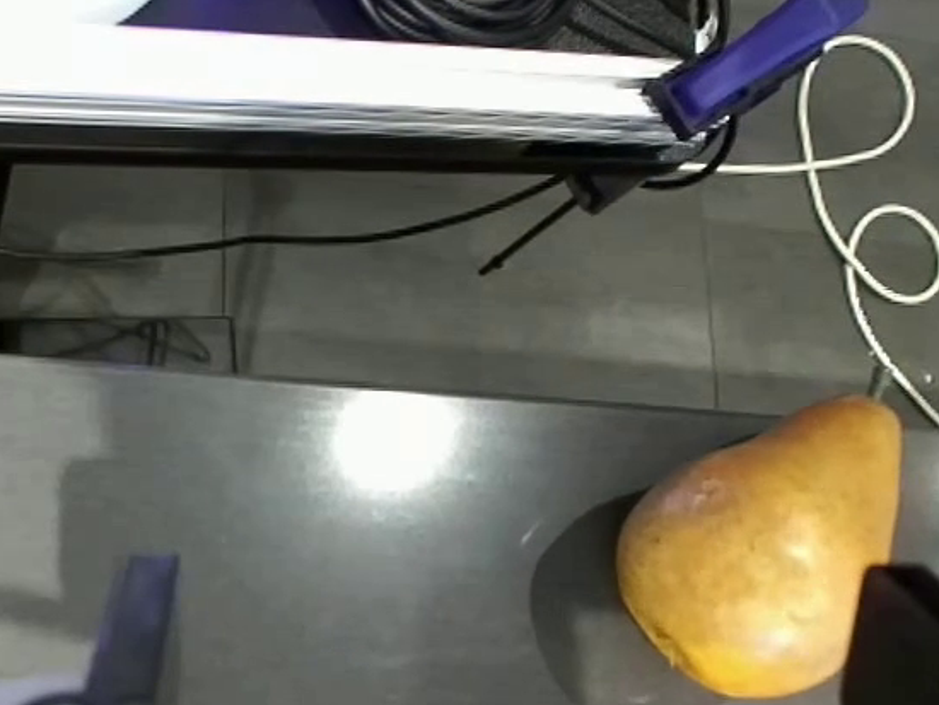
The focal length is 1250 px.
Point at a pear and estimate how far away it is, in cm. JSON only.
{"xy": [757, 536], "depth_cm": 32.5}
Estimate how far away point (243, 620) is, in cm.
33.7
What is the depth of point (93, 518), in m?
0.33
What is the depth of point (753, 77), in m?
0.47
